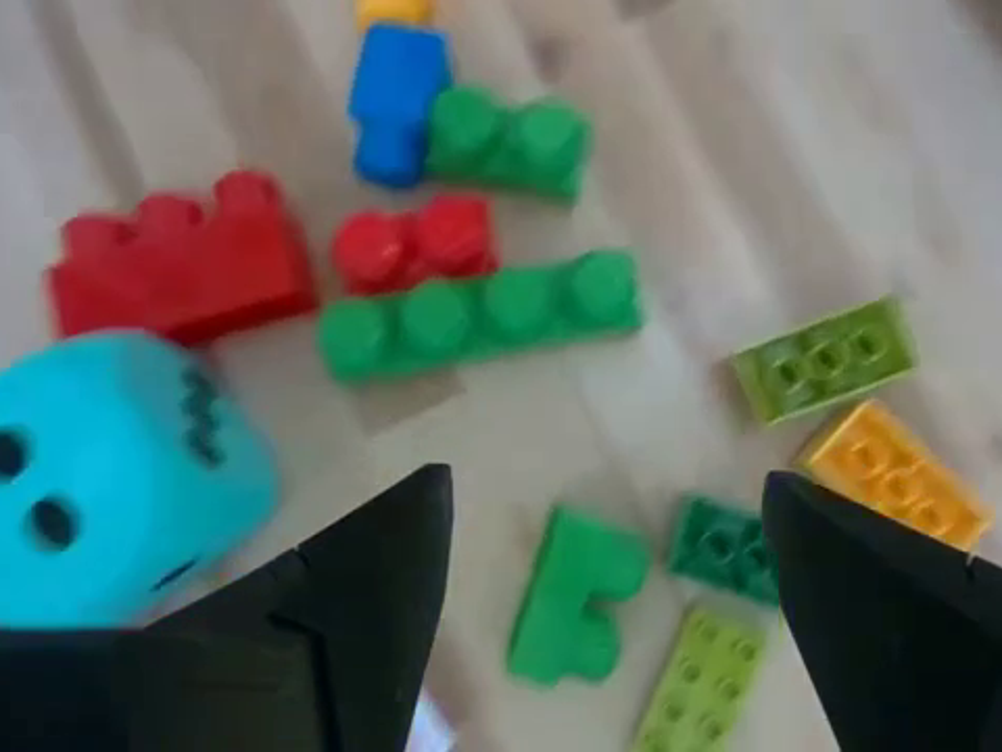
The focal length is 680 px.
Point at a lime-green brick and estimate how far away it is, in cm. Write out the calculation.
Pixel: (848, 354)
Opposite edges: (746, 394), (907, 330)
Apparent size = sqrt((907 - 746)^2 + (394 - 330)^2) = 173 px
True size ≈ 6.7 cm
Depth = focal length * true size / apparent size = 680 * 6.7 / 173 = 26.3 cm
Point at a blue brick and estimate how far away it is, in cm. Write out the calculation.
Pixel: (403, 74)
Opposite edges: (352, 94), (429, 113)
Apparent size = sqrt((429 - 352)^2 + (113 - 94)^2) = 79 px
True size ≈ 3.1 cm
Depth = focal length * true size / apparent size = 680 * 3.1 / 79 = 26.7 cm
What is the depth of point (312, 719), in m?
0.059
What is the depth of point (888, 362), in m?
0.258
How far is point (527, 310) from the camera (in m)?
0.250
